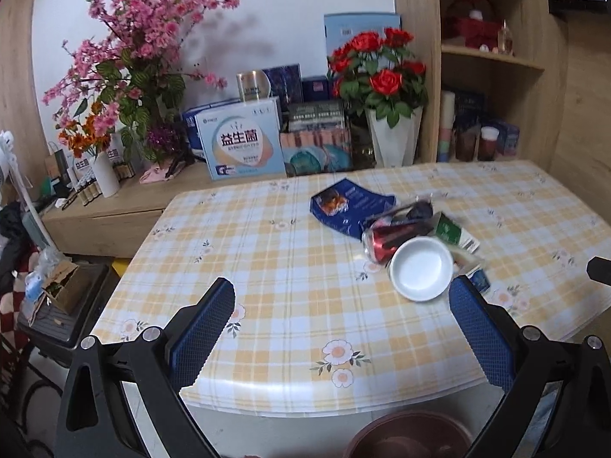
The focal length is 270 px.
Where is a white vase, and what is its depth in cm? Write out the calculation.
Position in the image: (395, 144)
Edges: (372, 139), (417, 137)
Size in pixels = sqrt((417 - 372)^2 + (139 - 137)^2) = 45 px
True size ≈ 13.4 cm
Depth = focal length * true size / size in pixels = 270 * 13.4 / 45 = 80.4 cm
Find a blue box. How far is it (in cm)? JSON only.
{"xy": [239, 134], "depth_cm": 76.1}
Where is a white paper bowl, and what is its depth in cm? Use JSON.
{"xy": [421, 268], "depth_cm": 36.0}
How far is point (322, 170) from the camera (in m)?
0.759
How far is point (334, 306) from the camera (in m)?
0.372
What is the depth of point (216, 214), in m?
0.604
